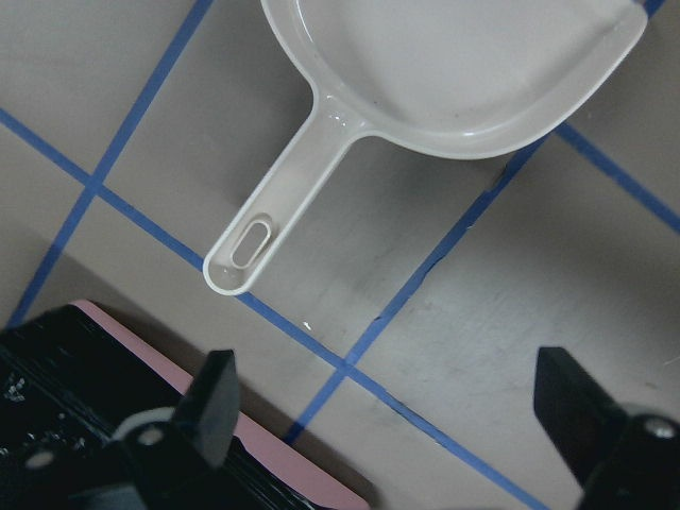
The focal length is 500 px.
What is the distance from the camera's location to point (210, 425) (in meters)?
0.113

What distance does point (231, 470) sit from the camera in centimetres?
36.7

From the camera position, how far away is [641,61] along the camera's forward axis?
1.156 feet

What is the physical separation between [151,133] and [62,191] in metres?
0.089

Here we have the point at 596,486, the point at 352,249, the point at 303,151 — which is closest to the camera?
the point at 596,486

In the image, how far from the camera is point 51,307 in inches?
16.43

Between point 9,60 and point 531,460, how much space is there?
1.731 ft

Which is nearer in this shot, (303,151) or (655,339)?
(303,151)

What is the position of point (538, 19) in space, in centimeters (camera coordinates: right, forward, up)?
(13.2, 34.6, 16.3)

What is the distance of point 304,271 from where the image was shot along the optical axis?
39.8 centimetres

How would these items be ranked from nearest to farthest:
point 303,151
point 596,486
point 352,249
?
point 596,486 < point 303,151 < point 352,249

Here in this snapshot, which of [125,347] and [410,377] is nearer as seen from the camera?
[125,347]

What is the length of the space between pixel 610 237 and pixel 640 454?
32.3 centimetres

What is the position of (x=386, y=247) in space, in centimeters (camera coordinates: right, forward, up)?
(2.9, 39.0, 0.5)

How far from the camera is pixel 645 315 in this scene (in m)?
0.389

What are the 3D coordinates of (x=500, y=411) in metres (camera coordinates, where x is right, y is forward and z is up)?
(0.126, 0.412, -0.131)

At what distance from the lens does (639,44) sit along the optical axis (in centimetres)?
35.0

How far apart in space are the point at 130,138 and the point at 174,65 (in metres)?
0.066

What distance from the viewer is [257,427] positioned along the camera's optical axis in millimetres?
418

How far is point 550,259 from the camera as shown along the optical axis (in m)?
0.384

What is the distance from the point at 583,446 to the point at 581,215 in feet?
0.979

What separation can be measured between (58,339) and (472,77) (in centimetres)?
34.8

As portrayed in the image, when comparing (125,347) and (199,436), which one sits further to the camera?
(125,347)
